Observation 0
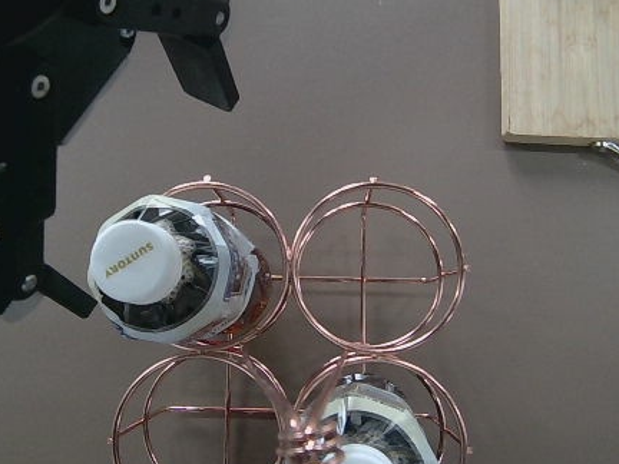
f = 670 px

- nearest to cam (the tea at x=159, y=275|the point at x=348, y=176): tea at x=159, y=275
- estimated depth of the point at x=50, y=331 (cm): 45.9
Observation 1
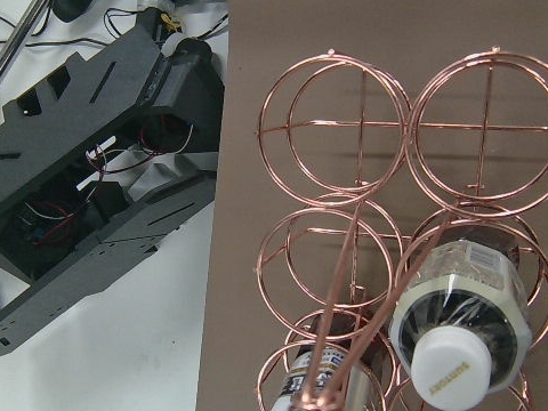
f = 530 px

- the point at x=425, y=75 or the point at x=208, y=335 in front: point at x=425, y=75
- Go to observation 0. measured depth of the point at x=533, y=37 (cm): 49.5
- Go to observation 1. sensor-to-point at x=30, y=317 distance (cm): 58.5
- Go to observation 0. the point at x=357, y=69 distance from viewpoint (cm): 50.2
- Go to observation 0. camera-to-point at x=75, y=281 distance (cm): 46.6
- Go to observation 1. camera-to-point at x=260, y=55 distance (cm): 47.8
